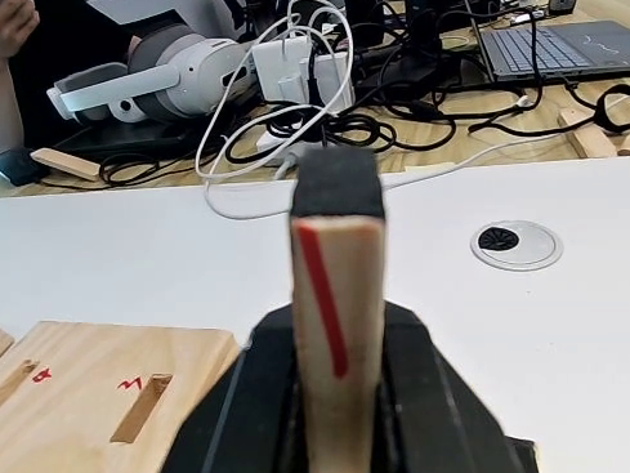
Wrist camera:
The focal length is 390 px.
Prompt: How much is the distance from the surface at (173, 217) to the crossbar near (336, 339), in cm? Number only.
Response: 37.5

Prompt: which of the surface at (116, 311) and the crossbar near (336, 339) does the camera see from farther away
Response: surface at (116, 311)

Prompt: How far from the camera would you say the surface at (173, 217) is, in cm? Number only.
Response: 40.3

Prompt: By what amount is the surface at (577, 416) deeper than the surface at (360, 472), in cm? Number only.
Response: 9.3

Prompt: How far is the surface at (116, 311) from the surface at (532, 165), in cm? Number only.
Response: 36.8

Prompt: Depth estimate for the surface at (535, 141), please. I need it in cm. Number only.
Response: 40.6

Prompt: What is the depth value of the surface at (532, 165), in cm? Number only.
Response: 35.3

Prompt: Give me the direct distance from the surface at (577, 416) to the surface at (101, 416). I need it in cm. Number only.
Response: 22.0

